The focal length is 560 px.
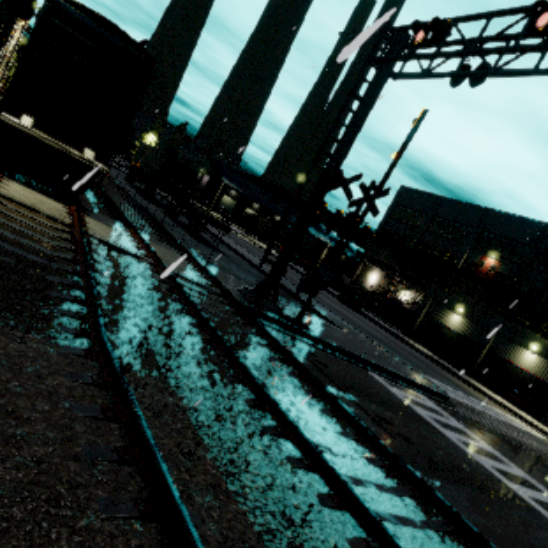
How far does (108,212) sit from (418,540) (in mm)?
17921

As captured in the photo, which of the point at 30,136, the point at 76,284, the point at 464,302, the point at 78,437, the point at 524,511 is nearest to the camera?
the point at 78,437

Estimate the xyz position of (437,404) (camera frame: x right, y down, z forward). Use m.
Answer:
(6.02, 4.80, 19.56)

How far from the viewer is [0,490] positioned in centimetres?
383

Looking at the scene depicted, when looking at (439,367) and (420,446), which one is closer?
(420,446)

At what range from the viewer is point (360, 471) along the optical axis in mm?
7687

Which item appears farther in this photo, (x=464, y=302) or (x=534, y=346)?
(x=464, y=302)

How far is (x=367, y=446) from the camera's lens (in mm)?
9062

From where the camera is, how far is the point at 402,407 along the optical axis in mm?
15265

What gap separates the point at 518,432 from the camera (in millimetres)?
24361

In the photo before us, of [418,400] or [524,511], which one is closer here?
[524,511]

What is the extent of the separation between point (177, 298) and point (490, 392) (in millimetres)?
30182

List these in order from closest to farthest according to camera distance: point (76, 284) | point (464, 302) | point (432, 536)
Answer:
point (432, 536) < point (76, 284) < point (464, 302)

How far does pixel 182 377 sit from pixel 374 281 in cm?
6140

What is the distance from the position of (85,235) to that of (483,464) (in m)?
11.3

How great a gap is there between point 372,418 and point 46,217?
9010mm

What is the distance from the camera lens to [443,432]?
14.8 meters

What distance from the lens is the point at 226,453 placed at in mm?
6316

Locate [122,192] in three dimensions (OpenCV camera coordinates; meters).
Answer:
(-8.21, -4.18, 33.64)

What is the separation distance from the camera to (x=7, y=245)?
10.3 metres

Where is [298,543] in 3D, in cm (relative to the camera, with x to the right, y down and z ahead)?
(23, 254, 496)

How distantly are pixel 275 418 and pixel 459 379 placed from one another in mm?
30706

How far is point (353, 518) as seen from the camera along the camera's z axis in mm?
5956
